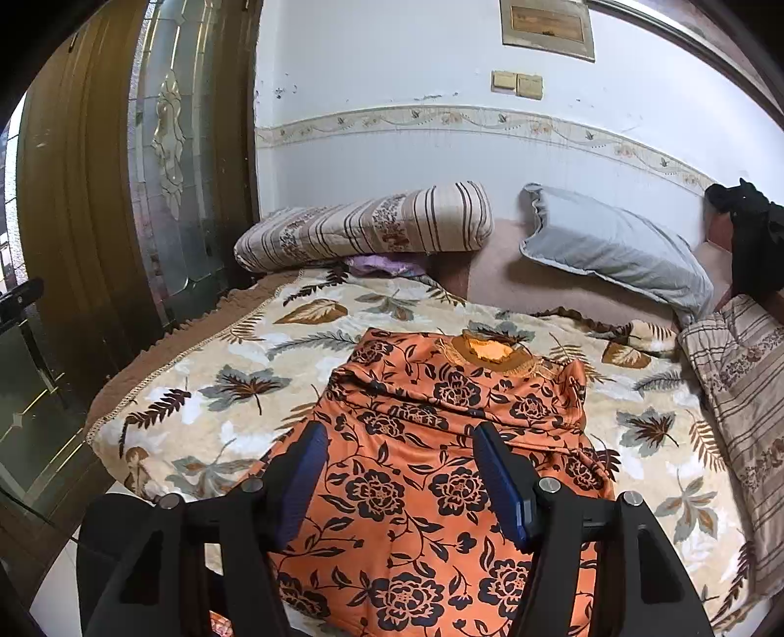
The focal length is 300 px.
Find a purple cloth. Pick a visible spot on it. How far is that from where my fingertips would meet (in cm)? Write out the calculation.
Where the fingertips would meet: pixel (400, 428), depth ≈ 12.9 cm
Purple cloth: pixel (398, 264), depth ≈ 76.9 cm
Forward = object depth − fingertip depth = 76.9 − 12.9 = 64.0 cm
Right of the fingertips ≈ 0.1 cm
Down from the fingertips ≈ -24.9 cm
Total distance = √(forward² + right² + down²) = √(64.0² + 0.1² + (-24.9)²) = 68.7 cm
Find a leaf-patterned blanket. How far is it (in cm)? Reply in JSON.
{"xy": [194, 425], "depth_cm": 38.0}
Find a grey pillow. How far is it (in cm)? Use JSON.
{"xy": [581, 235], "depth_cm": 57.0}
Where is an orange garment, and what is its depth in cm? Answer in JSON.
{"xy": [401, 547], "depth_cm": 26.4}
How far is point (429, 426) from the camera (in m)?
0.42
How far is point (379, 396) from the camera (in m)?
0.47
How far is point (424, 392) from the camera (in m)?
0.44
